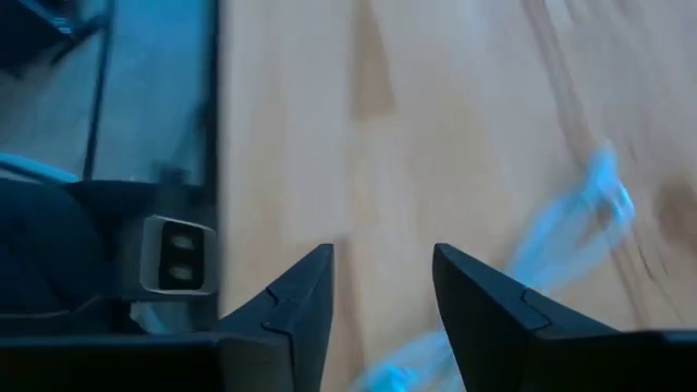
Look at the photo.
(1) Is point column 628, row 95 less than 8 cm out from the lens? Yes or no?
Solution: no
(2) am i right that point column 534, row 68 is further from camera than point column 680, row 234
Yes or no?
Solution: yes
(3) What is the depth value of point column 384, row 243? Roughly is fine. Tell me briefly.
Solution: Maybe 20 cm.
(4) What's the depth of point column 638, row 84 in this frame? Roughly is fine. Tell me briefly.
Solution: It's about 17 cm away.
(5) distance from camera to point column 392, row 237? Roughly is fine. Tell me briefly.
Solution: Its depth is about 20 cm.
